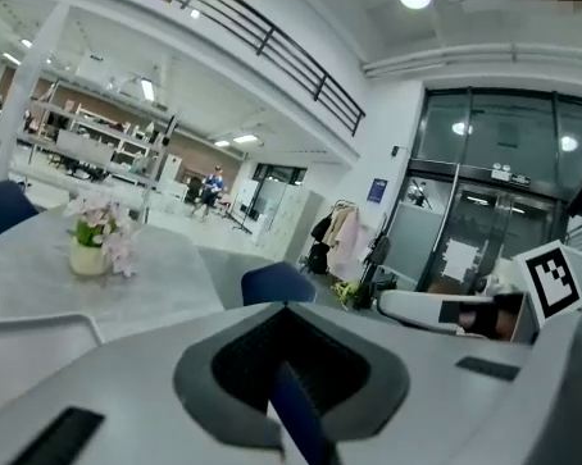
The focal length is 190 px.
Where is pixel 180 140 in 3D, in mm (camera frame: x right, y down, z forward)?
(-3202, -2611, 4713)

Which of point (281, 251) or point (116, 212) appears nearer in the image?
point (116, 212)

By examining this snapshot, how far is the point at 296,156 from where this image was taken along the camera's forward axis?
514.1 cm

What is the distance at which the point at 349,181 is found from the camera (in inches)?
156.86

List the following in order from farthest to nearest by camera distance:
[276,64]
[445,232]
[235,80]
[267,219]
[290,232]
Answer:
[267,219] > [290,232] > [445,232] > [276,64] > [235,80]

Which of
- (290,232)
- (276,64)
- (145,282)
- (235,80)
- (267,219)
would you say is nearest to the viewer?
(145,282)

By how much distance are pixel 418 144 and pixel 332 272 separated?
308.3 centimetres

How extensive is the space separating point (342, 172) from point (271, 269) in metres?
3.781

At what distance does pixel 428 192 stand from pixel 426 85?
8.023 ft

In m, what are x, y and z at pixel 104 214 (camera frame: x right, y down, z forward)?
(-0.454, -0.032, 0.359)

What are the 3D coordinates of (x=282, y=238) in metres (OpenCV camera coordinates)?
(-0.190, 0.149, 4.428)

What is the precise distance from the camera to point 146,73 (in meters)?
2.400

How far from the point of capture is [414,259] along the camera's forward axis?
3.136 m

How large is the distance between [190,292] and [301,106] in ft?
10.372

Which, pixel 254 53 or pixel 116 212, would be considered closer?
pixel 116 212

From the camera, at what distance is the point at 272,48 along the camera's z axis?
2.214m

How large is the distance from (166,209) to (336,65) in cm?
536.1

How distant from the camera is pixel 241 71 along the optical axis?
2016 mm

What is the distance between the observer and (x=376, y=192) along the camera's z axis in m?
3.500

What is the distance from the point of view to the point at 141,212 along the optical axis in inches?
77.98

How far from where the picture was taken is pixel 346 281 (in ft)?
11.178

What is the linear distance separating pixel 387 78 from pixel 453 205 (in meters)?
3.348

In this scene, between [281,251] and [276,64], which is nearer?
[276,64]
